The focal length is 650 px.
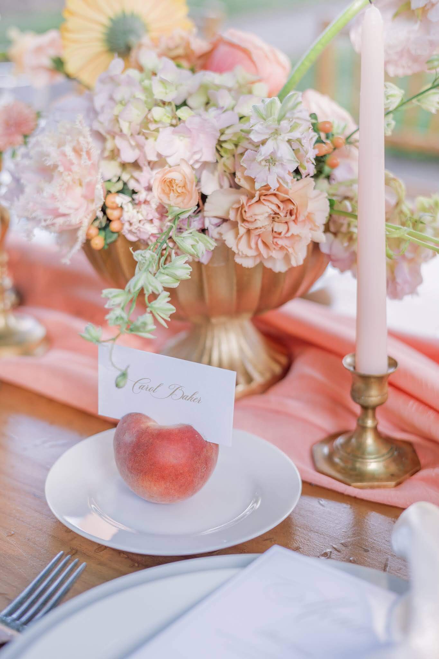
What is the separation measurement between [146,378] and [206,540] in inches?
5.1

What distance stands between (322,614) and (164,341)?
21.9 inches

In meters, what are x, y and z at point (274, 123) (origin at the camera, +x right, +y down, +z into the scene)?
(0.04, -0.15, 0.49)

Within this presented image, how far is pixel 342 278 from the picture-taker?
1.04 m

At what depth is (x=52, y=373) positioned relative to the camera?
77 centimetres

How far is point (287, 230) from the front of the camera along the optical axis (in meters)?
0.55

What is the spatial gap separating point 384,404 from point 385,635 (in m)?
0.37

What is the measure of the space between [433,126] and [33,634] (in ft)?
5.87

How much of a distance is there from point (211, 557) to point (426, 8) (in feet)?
1.60

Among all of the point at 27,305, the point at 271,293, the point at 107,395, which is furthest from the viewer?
the point at 27,305

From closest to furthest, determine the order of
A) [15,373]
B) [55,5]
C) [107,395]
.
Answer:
[107,395] < [15,373] < [55,5]

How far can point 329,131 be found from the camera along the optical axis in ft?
1.96

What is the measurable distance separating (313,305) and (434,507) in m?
0.51

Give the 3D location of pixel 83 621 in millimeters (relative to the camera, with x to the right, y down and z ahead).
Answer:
(-77, 165, 367)

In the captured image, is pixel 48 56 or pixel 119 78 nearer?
pixel 119 78

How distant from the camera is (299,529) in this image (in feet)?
1.71

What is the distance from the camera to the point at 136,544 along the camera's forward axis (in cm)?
46

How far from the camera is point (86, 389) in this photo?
74 centimetres

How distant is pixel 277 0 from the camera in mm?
7840

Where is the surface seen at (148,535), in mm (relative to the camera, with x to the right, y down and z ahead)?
(-53, 152, 480)

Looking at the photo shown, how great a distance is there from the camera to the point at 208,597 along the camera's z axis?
0.37 m

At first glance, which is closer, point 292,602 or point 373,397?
point 292,602

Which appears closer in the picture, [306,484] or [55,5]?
[306,484]
